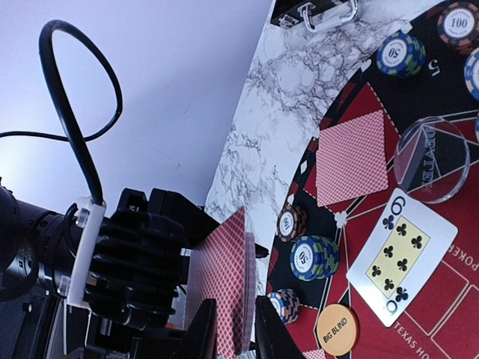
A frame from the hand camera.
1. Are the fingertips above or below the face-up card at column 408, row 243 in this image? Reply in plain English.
In the image, the fingertips are below the face-up card at column 408, row 243.
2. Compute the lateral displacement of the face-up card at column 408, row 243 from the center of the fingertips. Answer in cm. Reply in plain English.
The left/right displacement of the face-up card at column 408, row 243 relative to the tool tip is 12.4 cm right.
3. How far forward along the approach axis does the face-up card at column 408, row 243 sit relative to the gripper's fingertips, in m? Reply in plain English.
To be level with the face-up card at column 408, row 243, the gripper must still advance 0.054 m.
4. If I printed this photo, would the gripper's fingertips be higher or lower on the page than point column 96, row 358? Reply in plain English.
The gripper's fingertips are higher in the photo.
